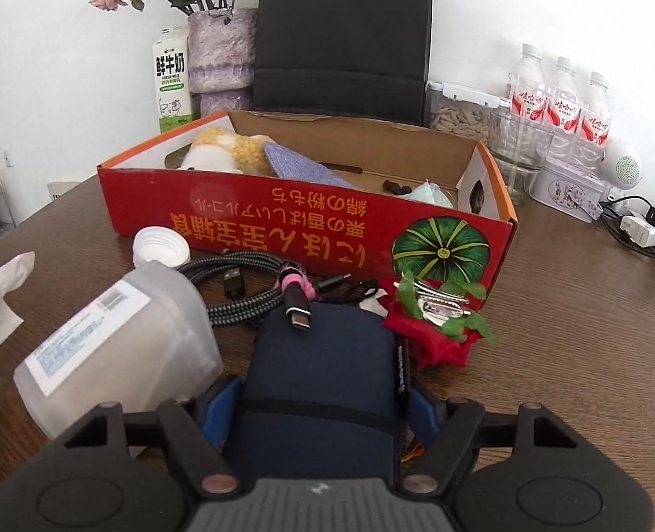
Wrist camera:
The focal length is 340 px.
> Where along the depth axis is the spot at 386,96, counting from the camera?
42.5 cm
> Which one's further back, the plush toy seen at 224,151 or the wooden table seen at 573,339?
The plush toy
> From the camera, how far is the red artificial flower seen at 440,330?
16.0 cm
> Depth estimate for the white cap seen at 160,247, please.
21.5 cm
> Find the distance between the translucent plastic bottle seen at 123,344 and the spot at 492,476.
11.6 cm
> Tell me which of the red cardboard box seen at 312,229 and the translucent plastic bottle seen at 123,344 is more distant from the lens.
The red cardboard box
